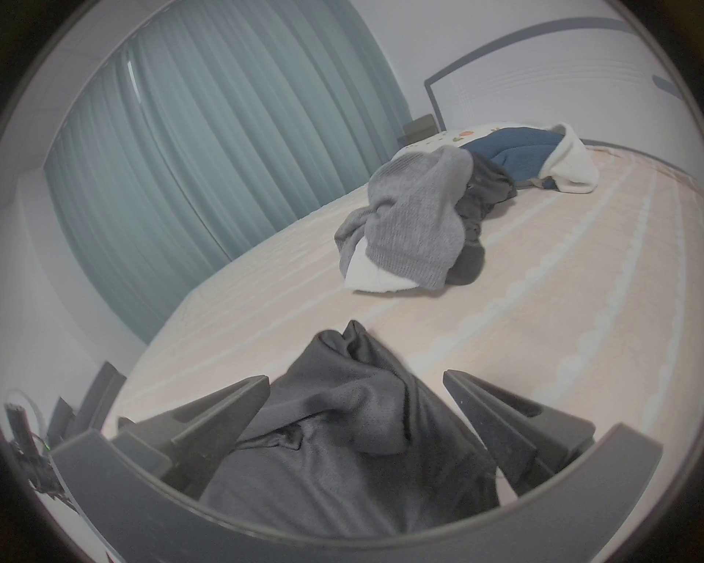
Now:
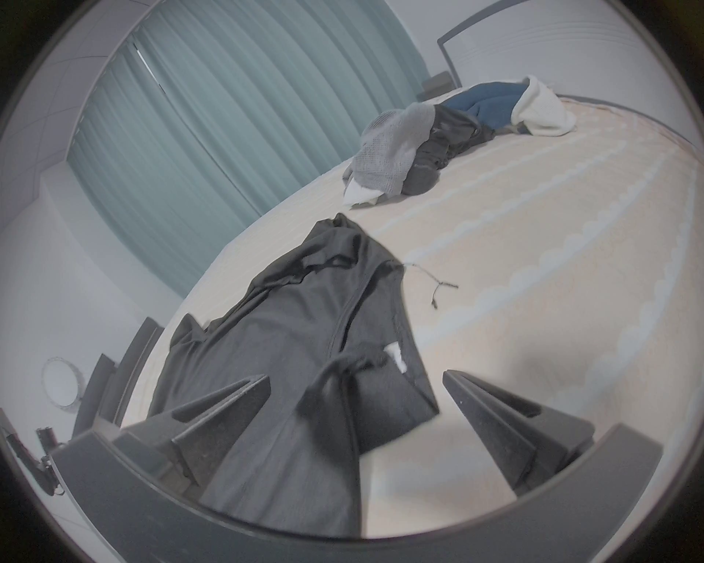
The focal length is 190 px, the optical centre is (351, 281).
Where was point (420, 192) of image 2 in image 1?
[466, 282]
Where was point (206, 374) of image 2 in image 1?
out of view
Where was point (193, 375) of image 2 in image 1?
out of view
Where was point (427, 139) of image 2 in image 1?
[461, 197]
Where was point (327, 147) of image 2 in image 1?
[306, 191]
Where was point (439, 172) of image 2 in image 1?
[481, 245]
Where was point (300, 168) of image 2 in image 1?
[276, 211]
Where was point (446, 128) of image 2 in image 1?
[480, 183]
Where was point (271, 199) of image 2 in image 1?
[242, 242]
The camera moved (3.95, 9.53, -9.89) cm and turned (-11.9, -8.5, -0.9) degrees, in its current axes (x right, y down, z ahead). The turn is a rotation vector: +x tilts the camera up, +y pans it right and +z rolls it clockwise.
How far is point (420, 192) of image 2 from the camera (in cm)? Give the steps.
In image 1: (466, 282)
Lens distortion: too large to triangulate
Depth ≈ 24.4 cm
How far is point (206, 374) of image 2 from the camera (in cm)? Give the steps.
In image 1: out of view, so can't triangulate
Depth ≈ 20.8 cm
